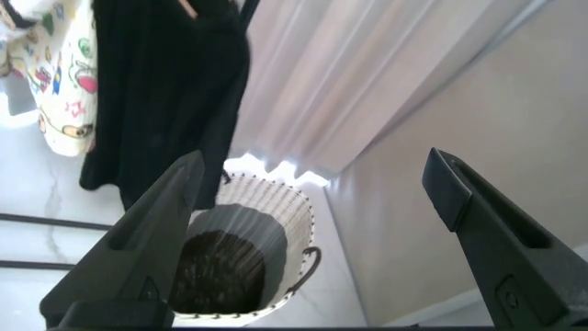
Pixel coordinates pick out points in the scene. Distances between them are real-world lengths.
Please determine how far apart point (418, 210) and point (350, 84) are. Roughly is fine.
about 0.6 meters
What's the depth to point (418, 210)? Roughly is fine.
about 1.2 meters
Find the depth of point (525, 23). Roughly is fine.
about 1.0 meters
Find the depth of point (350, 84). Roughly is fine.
about 1.2 meters
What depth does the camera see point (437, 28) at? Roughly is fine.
about 1.0 meters
